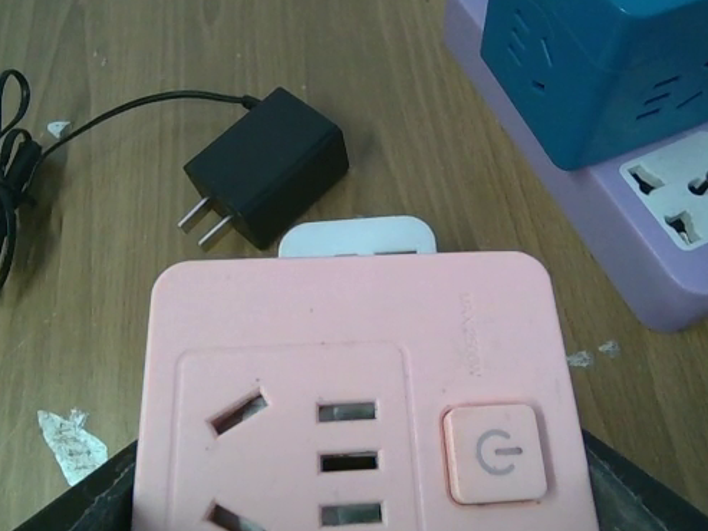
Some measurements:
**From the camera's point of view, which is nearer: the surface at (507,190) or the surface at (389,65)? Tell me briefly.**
The surface at (507,190), by the look of it.

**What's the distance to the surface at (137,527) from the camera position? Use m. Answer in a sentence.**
Its depth is about 0.068 m.

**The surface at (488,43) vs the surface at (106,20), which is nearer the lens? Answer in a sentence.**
That would be the surface at (488,43).

